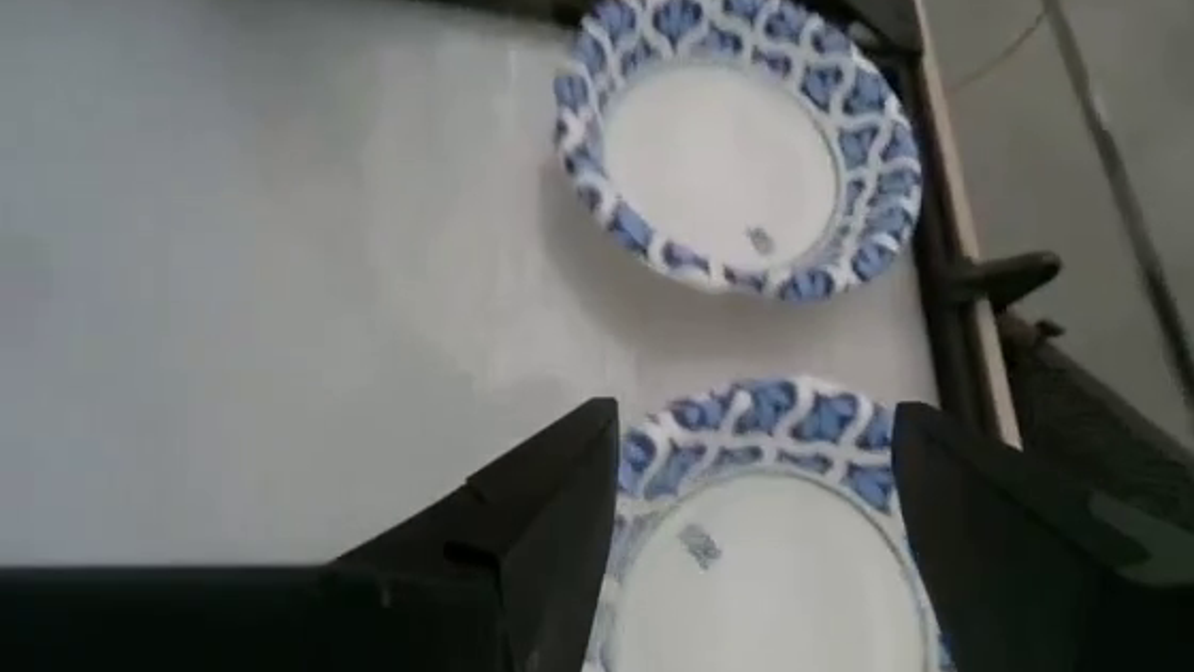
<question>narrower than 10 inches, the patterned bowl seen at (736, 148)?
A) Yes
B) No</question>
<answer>A</answer>
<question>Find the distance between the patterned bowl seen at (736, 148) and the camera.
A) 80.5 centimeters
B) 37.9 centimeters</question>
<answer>B</answer>
